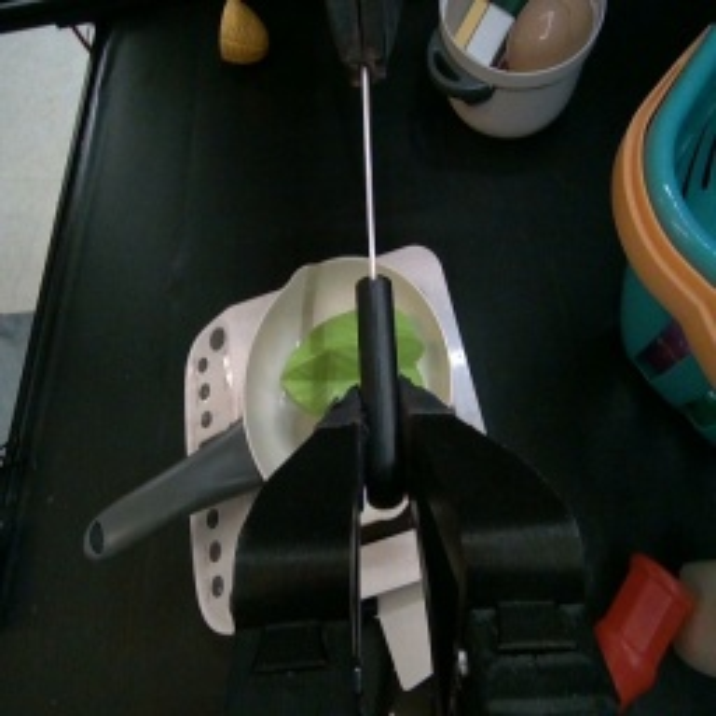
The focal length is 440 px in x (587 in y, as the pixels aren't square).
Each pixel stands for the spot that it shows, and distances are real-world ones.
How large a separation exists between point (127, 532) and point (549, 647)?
209mm

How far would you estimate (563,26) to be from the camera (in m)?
0.306

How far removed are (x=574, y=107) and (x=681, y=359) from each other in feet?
0.649

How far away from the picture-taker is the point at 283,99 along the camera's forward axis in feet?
1.344

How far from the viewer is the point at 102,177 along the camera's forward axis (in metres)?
0.400

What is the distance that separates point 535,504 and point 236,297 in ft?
0.979

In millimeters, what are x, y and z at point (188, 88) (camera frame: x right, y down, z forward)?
(-167, -197, 428)

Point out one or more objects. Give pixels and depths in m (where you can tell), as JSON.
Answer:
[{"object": "starfruit", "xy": [325, 362]}, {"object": "pan", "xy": [267, 392]}, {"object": "knife", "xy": [367, 197]}, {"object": "scale", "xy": [230, 356], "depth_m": 0.287}]

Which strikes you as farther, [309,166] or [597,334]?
[309,166]

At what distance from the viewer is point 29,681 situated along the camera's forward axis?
0.881 feet

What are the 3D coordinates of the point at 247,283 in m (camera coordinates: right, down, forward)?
(-0.088, -0.042, 0.346)

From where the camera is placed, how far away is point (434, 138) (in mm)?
352

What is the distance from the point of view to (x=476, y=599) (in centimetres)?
7.3

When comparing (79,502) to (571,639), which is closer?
(571,639)

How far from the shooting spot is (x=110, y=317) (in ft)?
1.148

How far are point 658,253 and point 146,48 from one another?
0.490 m

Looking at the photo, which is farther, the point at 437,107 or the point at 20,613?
the point at 437,107

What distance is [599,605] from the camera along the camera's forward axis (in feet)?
0.765
